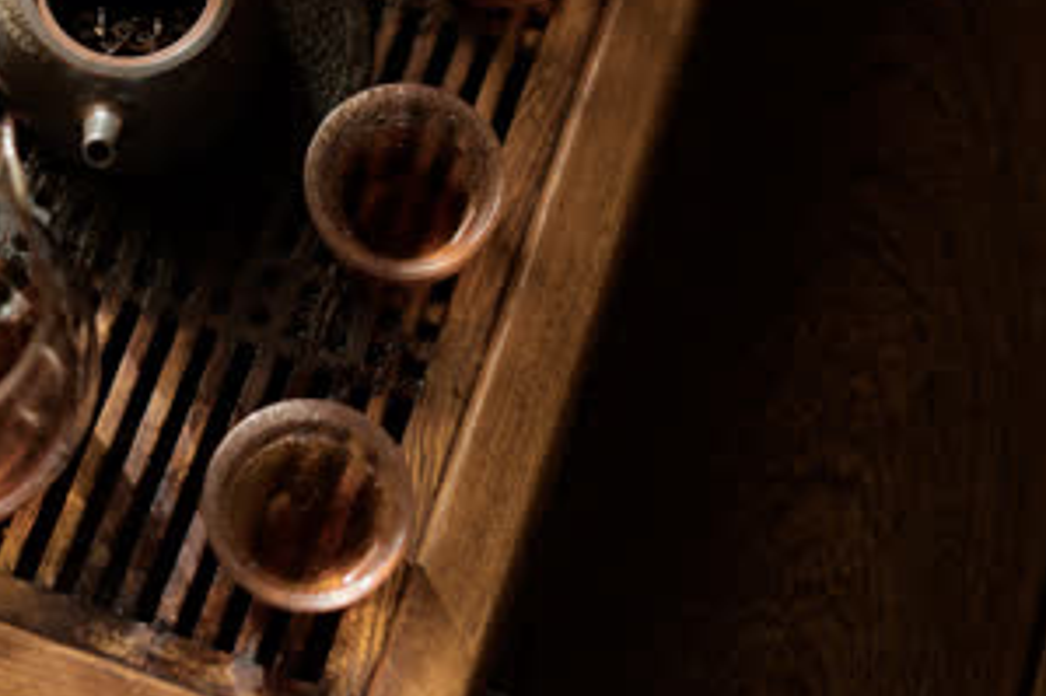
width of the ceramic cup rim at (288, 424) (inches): 2.4
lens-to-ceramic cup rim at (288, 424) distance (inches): 23.0
